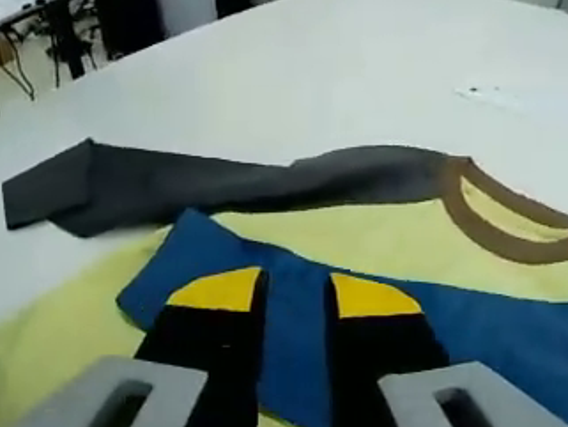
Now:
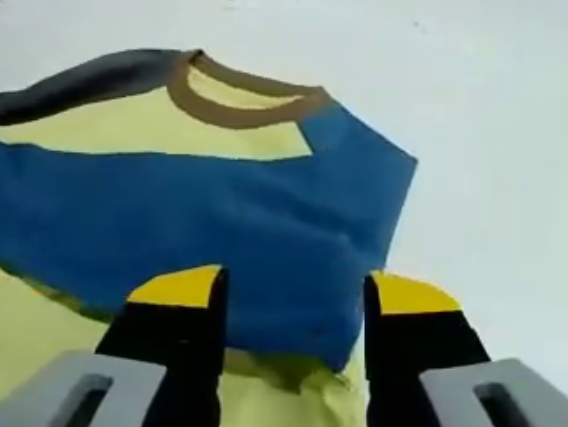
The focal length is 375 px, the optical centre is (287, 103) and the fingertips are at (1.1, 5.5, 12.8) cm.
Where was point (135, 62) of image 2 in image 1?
[401, 163]
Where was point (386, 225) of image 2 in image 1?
out of view
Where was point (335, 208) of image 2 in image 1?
out of view
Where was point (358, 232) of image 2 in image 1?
out of view
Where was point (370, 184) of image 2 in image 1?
out of view
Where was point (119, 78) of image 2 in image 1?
[385, 180]
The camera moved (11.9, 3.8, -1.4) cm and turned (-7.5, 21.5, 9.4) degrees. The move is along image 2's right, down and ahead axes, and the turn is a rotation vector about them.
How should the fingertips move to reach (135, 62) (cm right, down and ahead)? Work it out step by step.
In image 1: (401, 163)
Lens distortion: too large to triangulate
Estimated depth ≈ 31.5 cm
Right of the camera ≈ -13.7 cm
Down from the camera ≈ -3.7 cm
Offset = (right, down, depth) - fingertips = (-13.7, -3.7, 31.5) - (1.1, 5.5, 12.8) = (-14.8, -9.2, 18.7) cm
Is that point where the fingertips would close? no
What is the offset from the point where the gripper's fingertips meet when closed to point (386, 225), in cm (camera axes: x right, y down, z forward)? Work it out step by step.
In image 1: out of view, so can't triangulate
Estimated depth ≈ 19.5 cm
Right of the camera ≈ 5.5 cm
Down from the camera ≈ 6.8 cm
Offset = (right, down, depth) - fingertips = (5.5, 6.8, 19.5) - (1.1, 5.5, 12.8) = (4.4, 1.3, 6.7) cm
Is that point where the fingertips would close? no
